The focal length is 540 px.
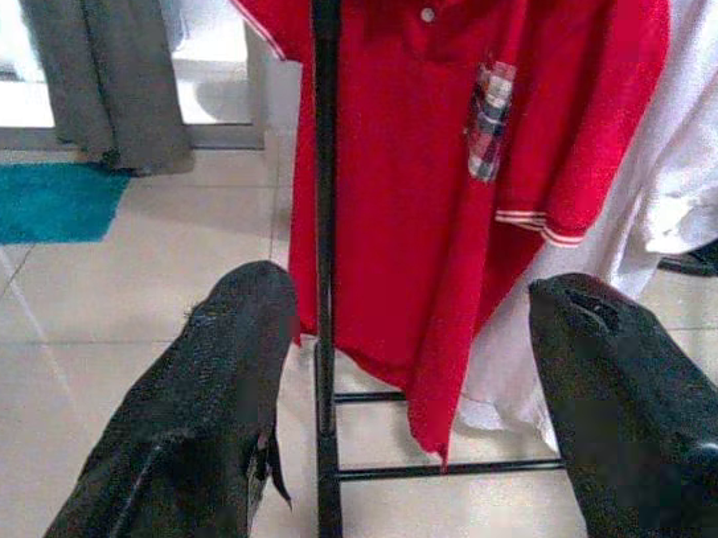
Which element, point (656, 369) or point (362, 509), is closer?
point (656, 369)

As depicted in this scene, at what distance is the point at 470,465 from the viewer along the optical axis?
834mm

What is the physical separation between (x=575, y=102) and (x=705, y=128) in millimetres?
112

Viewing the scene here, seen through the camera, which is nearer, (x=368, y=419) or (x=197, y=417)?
(x=197, y=417)

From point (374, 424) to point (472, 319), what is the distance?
15.99 inches

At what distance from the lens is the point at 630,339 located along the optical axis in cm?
7.3

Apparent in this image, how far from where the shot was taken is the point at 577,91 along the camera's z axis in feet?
1.203

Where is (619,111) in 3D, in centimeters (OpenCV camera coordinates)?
(17.0, -10.2, 34.2)

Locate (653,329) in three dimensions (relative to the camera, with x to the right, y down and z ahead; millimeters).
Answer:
(41, 8, 74)

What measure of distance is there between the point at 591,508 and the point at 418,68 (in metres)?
0.423

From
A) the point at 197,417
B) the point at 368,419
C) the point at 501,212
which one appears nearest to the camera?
the point at 197,417

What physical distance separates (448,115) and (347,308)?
0.304 meters

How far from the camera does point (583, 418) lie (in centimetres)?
7.9

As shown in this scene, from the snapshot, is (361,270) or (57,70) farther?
(57,70)

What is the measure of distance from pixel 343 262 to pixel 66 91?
90.8 cm

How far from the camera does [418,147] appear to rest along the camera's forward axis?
0.494 meters

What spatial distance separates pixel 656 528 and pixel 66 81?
1.354 meters

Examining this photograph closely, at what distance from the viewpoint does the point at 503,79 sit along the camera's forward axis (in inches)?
15.30

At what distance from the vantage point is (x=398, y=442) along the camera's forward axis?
0.864 metres

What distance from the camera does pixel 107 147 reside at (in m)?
1.274

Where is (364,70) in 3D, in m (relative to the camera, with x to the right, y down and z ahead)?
(0.005, -0.180, 0.481)

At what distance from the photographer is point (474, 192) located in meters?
0.458

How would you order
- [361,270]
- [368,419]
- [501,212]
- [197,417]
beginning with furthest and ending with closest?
1. [368,419]
2. [361,270]
3. [501,212]
4. [197,417]
